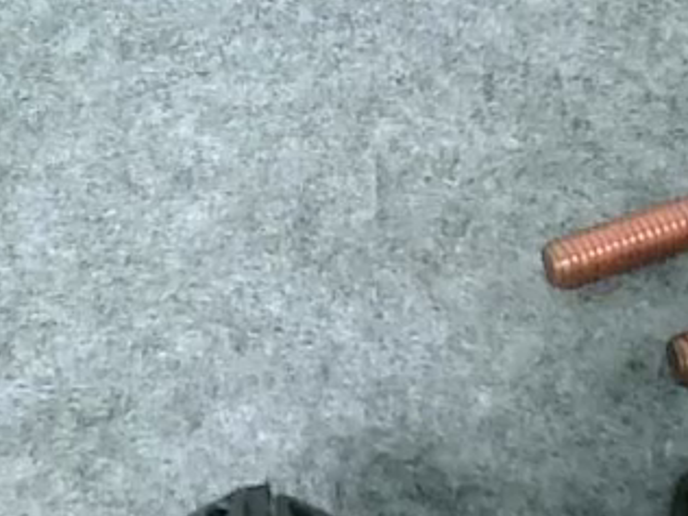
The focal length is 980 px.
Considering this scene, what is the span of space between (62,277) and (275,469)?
0.055 metres

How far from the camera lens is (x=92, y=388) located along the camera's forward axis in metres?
0.173

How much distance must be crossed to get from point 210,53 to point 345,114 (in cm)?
3.2

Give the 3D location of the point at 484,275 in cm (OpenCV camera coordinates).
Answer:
(2.6, 0.3, 18.0)

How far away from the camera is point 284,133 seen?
195mm

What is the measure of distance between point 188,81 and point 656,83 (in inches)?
3.63

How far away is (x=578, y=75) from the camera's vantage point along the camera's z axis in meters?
0.198

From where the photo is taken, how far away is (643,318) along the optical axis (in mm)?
174

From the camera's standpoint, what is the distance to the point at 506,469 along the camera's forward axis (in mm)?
164

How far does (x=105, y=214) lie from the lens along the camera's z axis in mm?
189

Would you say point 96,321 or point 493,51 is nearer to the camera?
point 96,321

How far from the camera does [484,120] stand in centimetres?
19.4

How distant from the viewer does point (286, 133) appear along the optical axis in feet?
0.640

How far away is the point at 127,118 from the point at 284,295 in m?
0.050

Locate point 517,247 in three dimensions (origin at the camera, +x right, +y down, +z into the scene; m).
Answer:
(0.032, -0.002, 0.182)

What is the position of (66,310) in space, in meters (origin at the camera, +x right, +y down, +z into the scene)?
(-0.051, 0.010, 0.180)

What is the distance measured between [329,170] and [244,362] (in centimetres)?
4.2

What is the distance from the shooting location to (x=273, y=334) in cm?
17.7

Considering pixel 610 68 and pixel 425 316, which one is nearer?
pixel 425 316

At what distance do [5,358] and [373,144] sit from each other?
8.0cm

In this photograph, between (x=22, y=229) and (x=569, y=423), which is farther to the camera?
(x=22, y=229)
